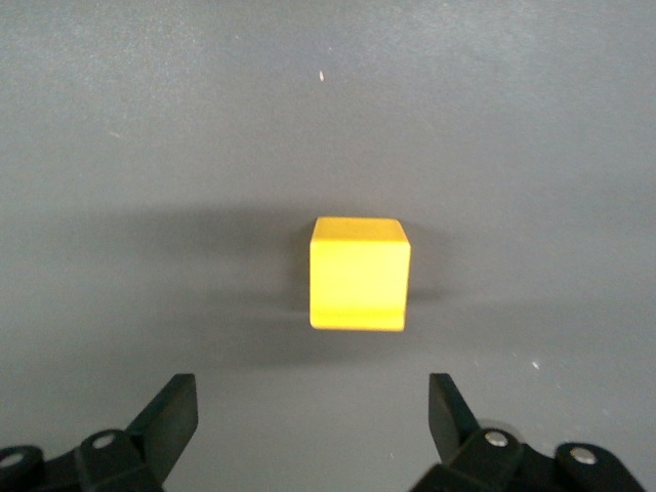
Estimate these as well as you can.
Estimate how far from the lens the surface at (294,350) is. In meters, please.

It's about 0.274 meters away.

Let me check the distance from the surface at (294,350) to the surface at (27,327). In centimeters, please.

Just about 18.8 centimeters.

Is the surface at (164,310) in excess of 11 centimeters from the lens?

yes

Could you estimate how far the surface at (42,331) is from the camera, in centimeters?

27.5 centimeters, roughly.

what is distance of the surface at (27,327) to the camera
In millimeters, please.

Looks like 274 millimeters.

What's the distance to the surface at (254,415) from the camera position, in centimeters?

29.1 centimeters.

